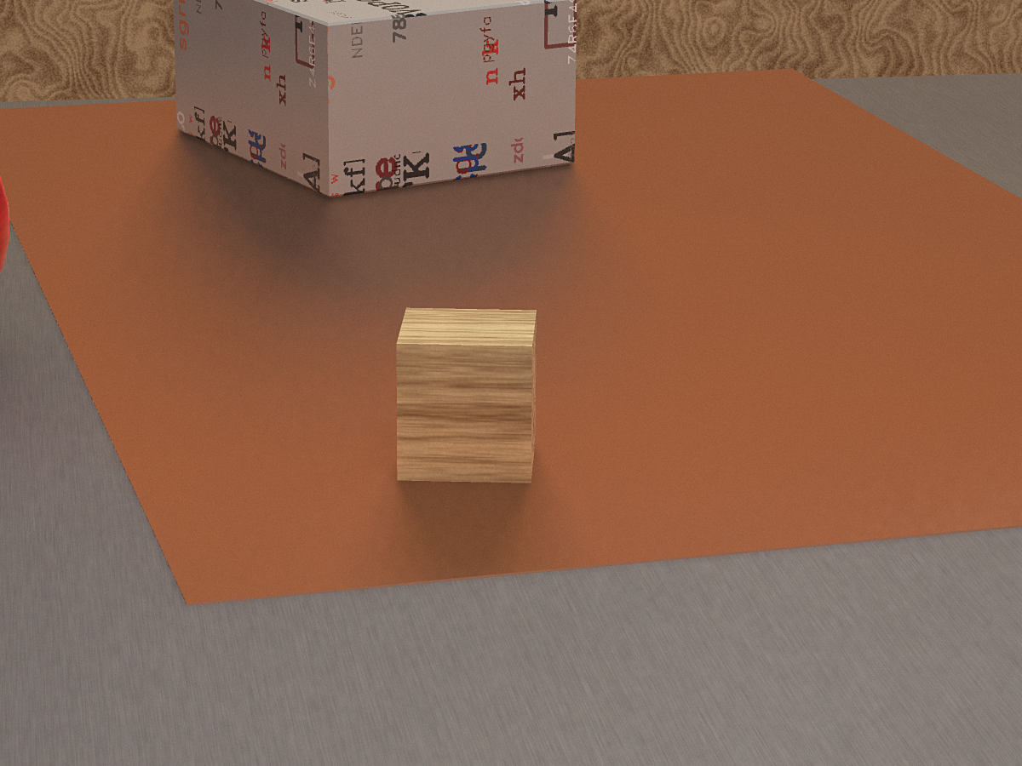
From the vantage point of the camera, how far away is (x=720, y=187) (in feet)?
3.15

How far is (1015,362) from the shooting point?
2.571 feet

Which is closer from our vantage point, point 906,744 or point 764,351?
point 906,744

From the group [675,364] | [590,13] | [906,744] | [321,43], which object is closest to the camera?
[906,744]

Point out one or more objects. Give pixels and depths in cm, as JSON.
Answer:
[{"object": "block", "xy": [466, 395], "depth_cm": 68.6}]

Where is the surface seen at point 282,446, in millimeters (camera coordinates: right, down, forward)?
(-54, 15, 716)

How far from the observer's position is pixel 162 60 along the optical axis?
4.077 ft

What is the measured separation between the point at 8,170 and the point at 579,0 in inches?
14.13

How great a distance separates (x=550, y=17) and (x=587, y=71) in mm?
306

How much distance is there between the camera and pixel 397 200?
3.090 feet

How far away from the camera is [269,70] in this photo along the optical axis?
0.96m

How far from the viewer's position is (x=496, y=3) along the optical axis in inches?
37.78

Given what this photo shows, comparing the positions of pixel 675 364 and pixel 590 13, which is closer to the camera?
pixel 675 364

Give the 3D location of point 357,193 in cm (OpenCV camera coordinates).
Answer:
(-4.9, -6.0, 94.9)

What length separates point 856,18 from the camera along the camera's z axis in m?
1.29

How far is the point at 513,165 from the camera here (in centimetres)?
97.7

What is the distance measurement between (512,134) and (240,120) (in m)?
0.09
